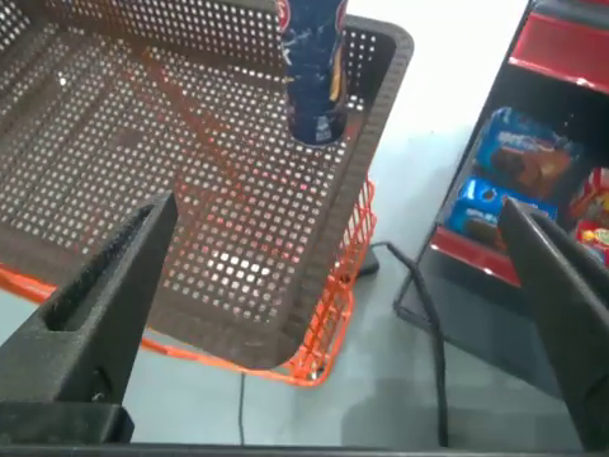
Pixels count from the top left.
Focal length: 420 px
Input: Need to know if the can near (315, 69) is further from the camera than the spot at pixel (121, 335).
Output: Yes.
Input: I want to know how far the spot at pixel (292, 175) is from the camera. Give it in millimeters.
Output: 437 millimeters.
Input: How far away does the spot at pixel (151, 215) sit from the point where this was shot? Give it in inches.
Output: 4.5 inches.
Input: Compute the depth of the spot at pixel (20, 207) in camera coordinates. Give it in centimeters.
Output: 43.6 centimeters.
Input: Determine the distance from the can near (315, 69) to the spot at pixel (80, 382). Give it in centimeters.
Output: 32.0 centimeters.
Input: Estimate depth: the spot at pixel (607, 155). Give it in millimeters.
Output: 615 millimeters.
